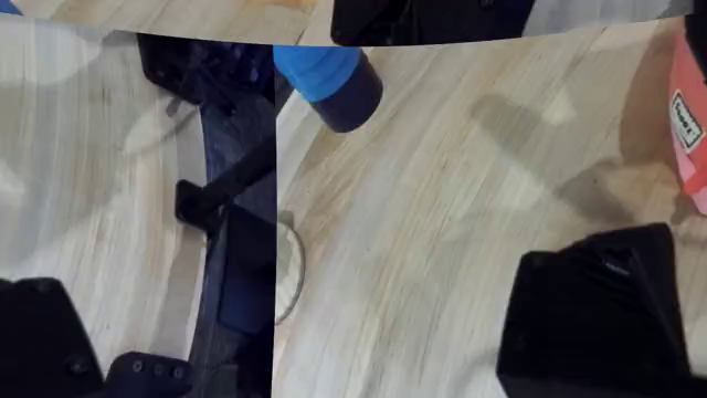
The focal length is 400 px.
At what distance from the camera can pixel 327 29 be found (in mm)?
399
